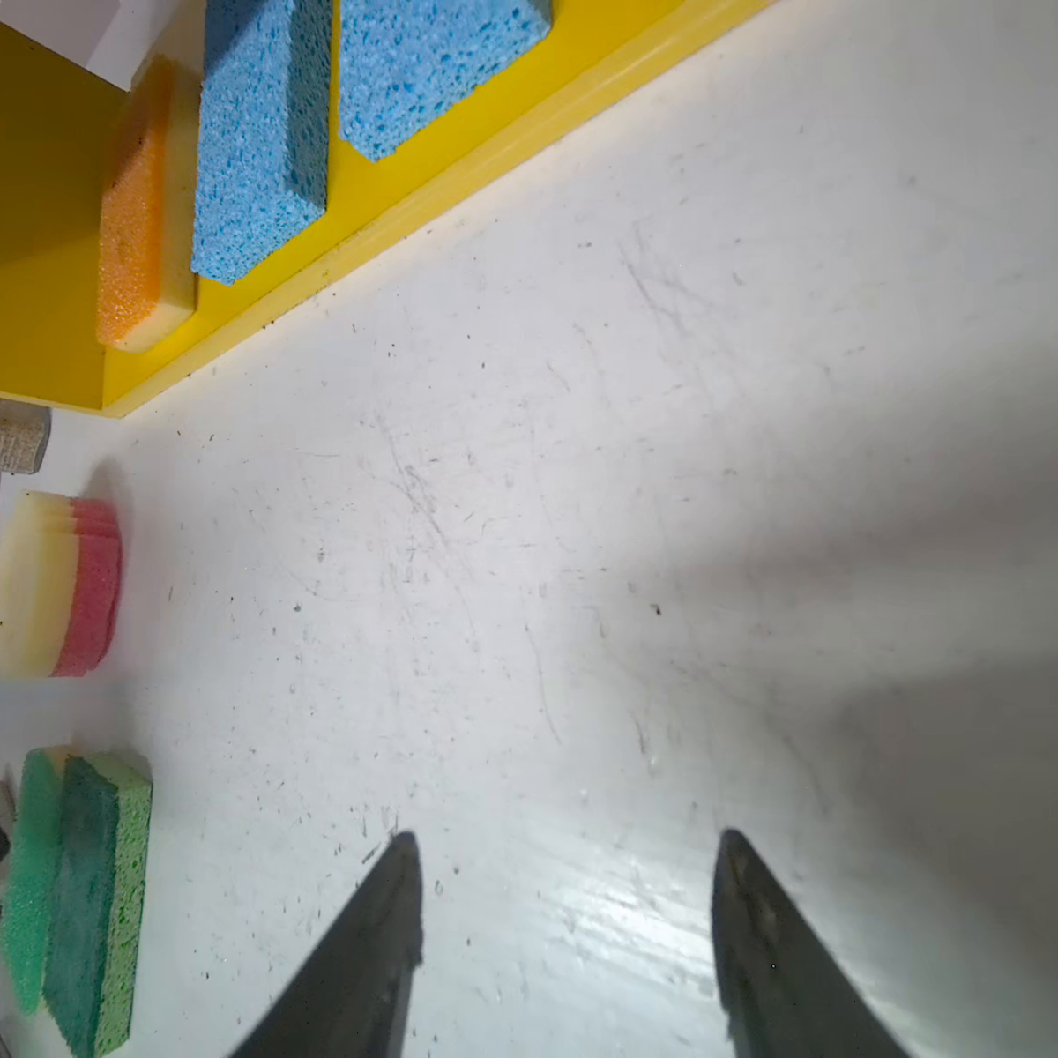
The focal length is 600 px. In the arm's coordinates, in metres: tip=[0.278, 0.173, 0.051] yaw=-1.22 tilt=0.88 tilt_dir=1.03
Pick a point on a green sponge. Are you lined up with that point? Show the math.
Green sponge: pixel (26, 916)
Going straight down, the gripper lands at: (678, 801)
Offset right in the picture ≈ -0.409 m
Offset up in the picture ≈ -0.114 m
Picture right, in the arm's axes = (cos(yaw), sin(yaw)) = (cos(-1.22), sin(-1.22)) = (0.344, -0.939)
Picture up, in the arm's axes = (-sin(yaw), cos(yaw)) = (0.939, 0.344)
Move = offset right × picture right + offset up × picture up = -0.409 × (0.344, -0.939) + (-0.114) × (0.939, 0.344) = (-0.248, 0.345) m
Target = tip + move = (0.278, 0.173) + (-0.248, 0.345) = (0.030, 0.518) m
Length of the move = √((-0.248)² + 0.345²) = 0.425 m
Lined up (within 0.02 m)? 0.425 ≥ 0.02, so no
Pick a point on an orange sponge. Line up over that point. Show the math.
Orange sponge: pixel (149, 288)
Going straight down, the gripper lands at: (678, 801)
Offset right in the picture ≈ -0.235 m
Offset up in the picture ≈ 0.178 m
Picture right, in the arm's axes = (cos(yaw), sin(yaw)) = (cos(-1.22), sin(-1.22)) = (0.344, -0.939)
Picture up, in the arm's axes = (-sin(yaw), cos(yaw)) = (0.939, 0.344)
Move = offset right × picture right + offset up × picture up = -0.235 × (0.344, -0.939) + 0.178 × (0.939, 0.344) = (0.086, 0.282) m
Target = tip + move = (0.278, 0.173) + (0.086, 0.282) = (0.364, 0.455) m
Length of the move = √(0.086² + 0.282²) = 0.295 m
Lined up already (within 0.02 m)? 0.295 ≥ 0.02, so no
